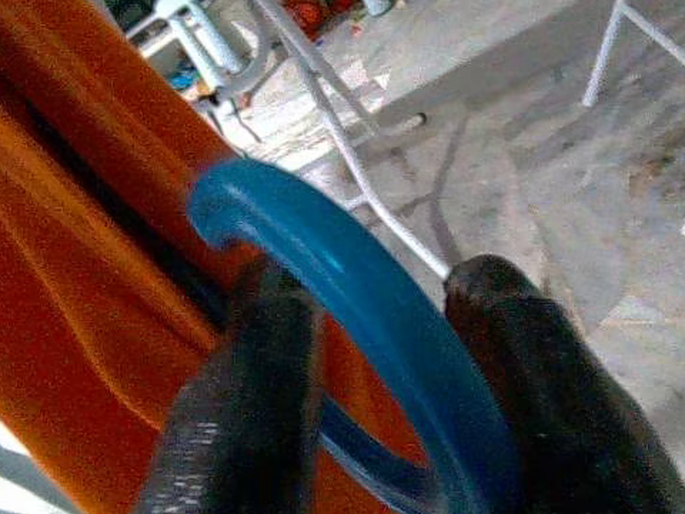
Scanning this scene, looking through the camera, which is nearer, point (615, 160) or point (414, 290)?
point (414, 290)

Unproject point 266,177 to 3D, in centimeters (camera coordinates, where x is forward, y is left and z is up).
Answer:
(6.6, 0.9, 0.9)

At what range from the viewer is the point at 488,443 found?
0.058 metres

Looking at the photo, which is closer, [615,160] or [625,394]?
[625,394]

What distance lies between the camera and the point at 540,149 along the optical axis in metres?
1.093

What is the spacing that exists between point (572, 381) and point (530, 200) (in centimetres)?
100.8

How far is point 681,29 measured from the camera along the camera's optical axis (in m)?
1.104

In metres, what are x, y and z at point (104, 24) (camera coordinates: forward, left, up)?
(0.099, 0.040, 0.039)

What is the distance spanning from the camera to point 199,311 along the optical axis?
0.092m

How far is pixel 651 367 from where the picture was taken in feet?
2.415

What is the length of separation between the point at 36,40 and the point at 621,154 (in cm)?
103.5

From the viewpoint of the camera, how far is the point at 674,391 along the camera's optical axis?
0.705m

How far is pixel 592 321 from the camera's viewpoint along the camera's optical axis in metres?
0.812

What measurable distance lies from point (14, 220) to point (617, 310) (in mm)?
837

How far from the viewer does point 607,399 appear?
6.2cm

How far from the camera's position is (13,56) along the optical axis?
0.089 meters

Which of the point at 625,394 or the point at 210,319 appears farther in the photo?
the point at 210,319

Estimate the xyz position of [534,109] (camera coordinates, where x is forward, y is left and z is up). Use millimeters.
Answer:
(1180, -389, 300)

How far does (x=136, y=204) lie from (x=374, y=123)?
1138 millimetres

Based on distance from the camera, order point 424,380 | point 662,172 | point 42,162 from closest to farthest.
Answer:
1. point 424,380
2. point 42,162
3. point 662,172

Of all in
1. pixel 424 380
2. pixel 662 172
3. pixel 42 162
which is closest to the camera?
pixel 424 380

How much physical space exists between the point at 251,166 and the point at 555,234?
94.1 centimetres

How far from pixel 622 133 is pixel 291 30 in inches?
23.27
